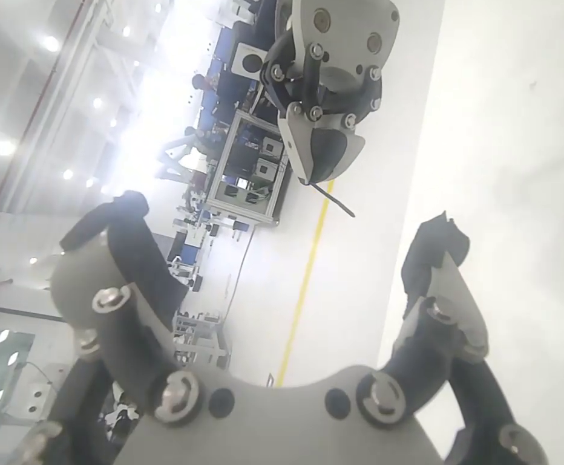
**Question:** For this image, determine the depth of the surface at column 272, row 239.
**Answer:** 10.9 ft

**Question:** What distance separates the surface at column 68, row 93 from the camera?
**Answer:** 16.0 ft

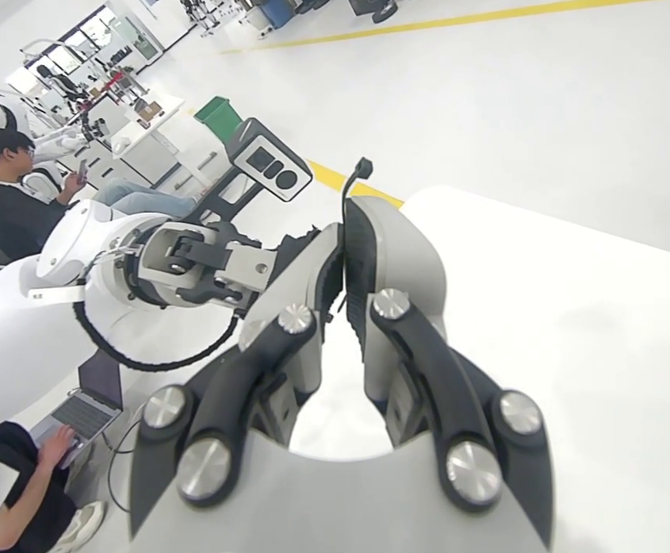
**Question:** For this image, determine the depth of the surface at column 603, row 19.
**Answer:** 4.9 ft

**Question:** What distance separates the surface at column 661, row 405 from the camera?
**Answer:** 1.0 ft

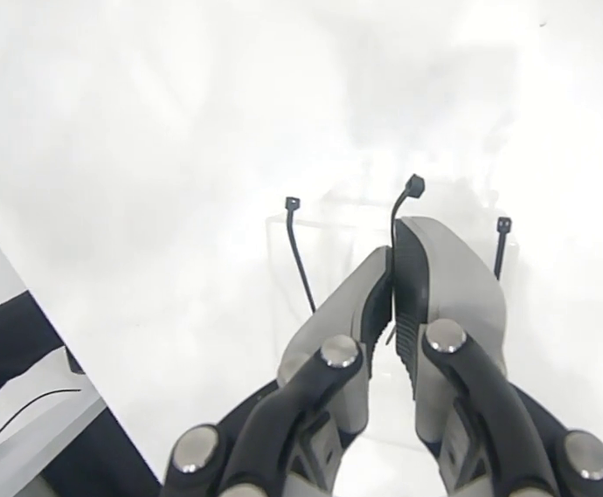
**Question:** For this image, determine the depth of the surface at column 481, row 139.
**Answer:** 0.5 ft

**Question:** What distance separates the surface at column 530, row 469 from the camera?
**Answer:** 0.2 ft

